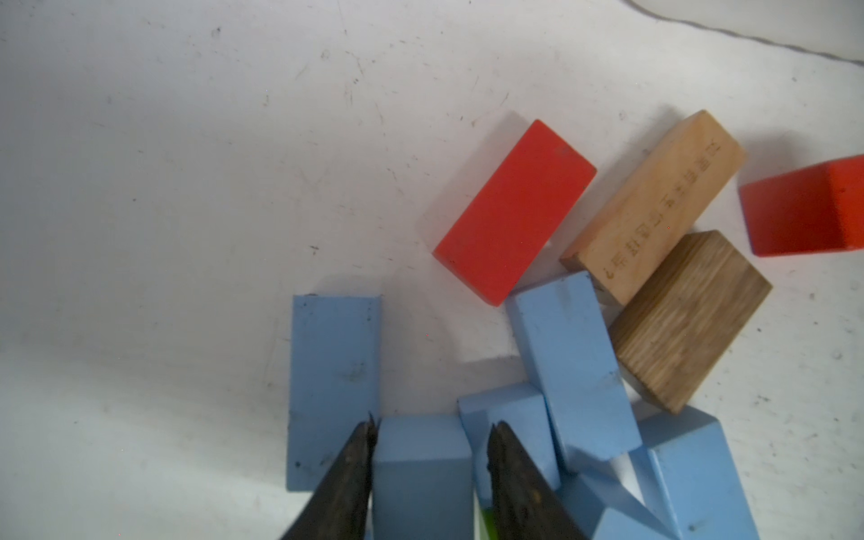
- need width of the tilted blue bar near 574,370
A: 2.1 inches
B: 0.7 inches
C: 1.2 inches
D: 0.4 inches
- C
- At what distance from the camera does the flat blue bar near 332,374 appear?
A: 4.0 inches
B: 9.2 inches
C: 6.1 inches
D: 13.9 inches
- A
